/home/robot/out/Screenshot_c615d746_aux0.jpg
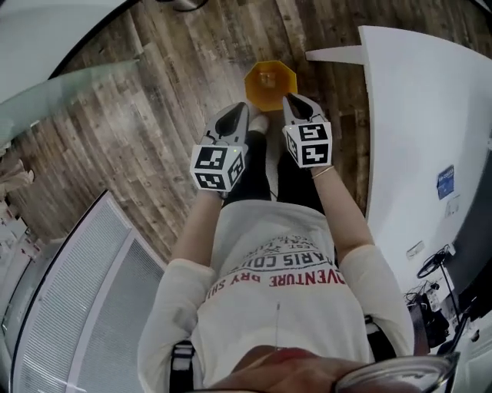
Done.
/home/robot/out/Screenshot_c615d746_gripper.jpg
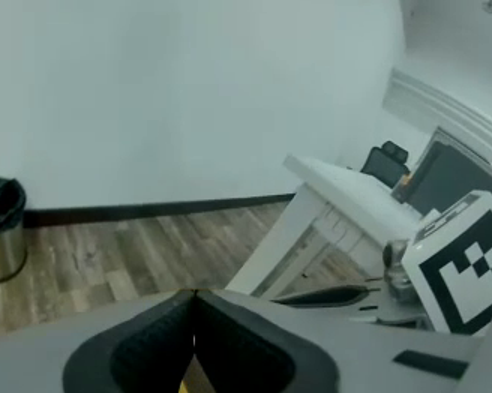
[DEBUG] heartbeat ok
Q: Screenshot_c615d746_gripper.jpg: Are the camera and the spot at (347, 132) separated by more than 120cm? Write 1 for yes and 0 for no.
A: 1
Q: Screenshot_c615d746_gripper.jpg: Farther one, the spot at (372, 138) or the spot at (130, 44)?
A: the spot at (372, 138)
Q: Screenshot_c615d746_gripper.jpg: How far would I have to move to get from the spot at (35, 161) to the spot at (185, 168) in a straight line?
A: 72.7cm
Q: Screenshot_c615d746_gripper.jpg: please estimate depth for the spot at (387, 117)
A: 324.2cm
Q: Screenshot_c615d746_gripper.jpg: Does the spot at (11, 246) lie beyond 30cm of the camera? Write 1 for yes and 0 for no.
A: 1
